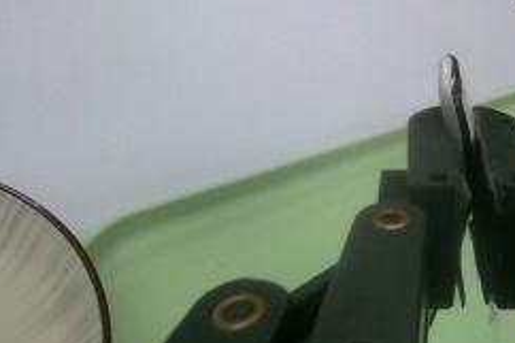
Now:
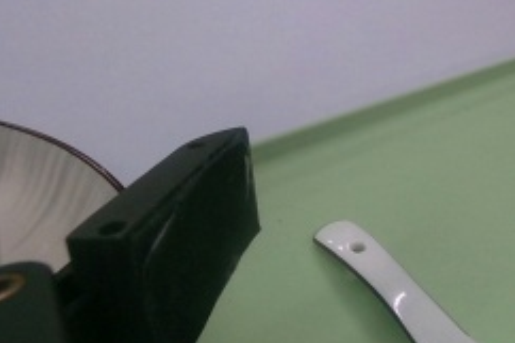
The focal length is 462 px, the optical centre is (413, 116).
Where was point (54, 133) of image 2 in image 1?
[6, 169]
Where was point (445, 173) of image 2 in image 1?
hidden
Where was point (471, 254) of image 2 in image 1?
hidden
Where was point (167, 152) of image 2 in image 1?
[116, 192]
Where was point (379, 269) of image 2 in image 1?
hidden
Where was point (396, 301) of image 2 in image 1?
hidden
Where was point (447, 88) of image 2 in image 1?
[385, 138]
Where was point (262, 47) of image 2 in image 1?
[216, 89]
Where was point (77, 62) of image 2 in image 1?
[33, 97]
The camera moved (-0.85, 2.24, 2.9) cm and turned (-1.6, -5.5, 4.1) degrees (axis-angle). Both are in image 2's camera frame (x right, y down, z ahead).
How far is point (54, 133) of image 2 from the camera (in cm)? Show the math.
Match in image 1: (6, 169)
Lens distortion: small
Without the rotation = (6, 169) rotated by (1.6, 5.5, -4.1) degrees = (84, 178)
Parallax in y = 178 - 133 = 45 px
Pixels from centre = 178 - 116 = 62 px
Depth = (focal length * move down - pixels from centre * move ahead) / parallax = (462 * 2.24 - 62 * 2.9) / 45 = (1034.88 - 179.8) / 45 = 855.08 / 45 = 19.0 cm
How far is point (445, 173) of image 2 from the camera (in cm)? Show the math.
Match in image 1: hidden, so can't triangulate
Estimated depth ~ 22.2 cm
